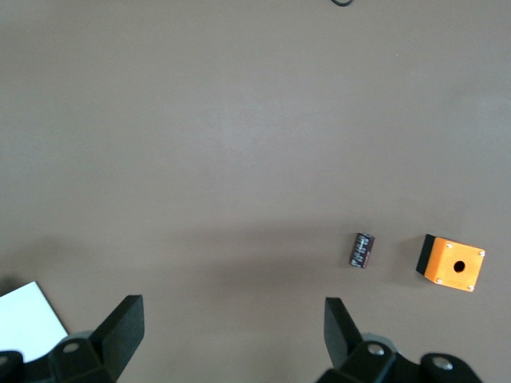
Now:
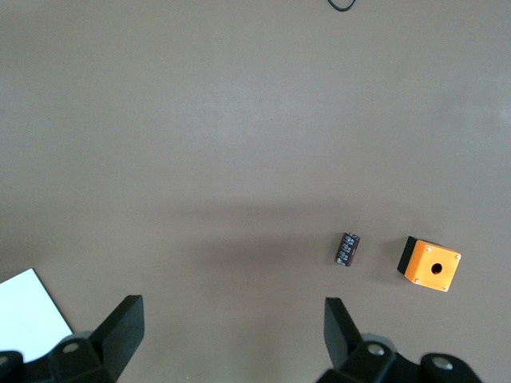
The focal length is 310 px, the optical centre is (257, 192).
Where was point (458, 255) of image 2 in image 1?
[482, 251]
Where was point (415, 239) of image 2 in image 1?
[433, 237]
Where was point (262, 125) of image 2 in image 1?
[266, 124]
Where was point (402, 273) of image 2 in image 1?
[421, 273]
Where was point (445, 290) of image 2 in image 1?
[471, 289]
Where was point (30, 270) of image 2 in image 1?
[33, 282]
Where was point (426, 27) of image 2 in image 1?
[431, 17]
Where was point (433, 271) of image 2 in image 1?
[456, 270]
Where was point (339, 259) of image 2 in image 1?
[354, 261]
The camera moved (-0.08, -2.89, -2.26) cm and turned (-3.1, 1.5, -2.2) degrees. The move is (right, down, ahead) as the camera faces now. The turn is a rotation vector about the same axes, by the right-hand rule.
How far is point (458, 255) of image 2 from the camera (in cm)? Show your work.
In image 1: (482, 251)
Lens distortion: small
Without the rotation = (482, 251) rotated by (3.1, -1.5, 2.2) degrees = (466, 241)
Shift in y = 241 - 255 = -14 px
Pixels from centre = 241 - 192 = 49 px
Depth = (focal length * move down - pixels from centre * move ahead) / shift = (310 * (-2.89) - 49 * (-2.26)) / (-14) = (-895.9 - (-110.74)) / (-14) = -785.16 / (-14) = 56.1 cm
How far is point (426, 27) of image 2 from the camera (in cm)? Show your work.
In image 1: (431, 17)
Lens distortion: small
Without the rotation = (431, 17) rotated by (3.1, -1.5, 2.2) degrees = (433, 4)
Shift in y = 4 - 27 = -23 px
Pixels from centre = 4 - 192 = -188 px
Depth = (focal length * move down - pixels from centre * move ahead) / shift = (310 * (-2.89) - (-188) * (-2.26)) / (-23) = (-895.9 - 424.88) / (-23) = -1320.78 / (-23) = 57.4 cm
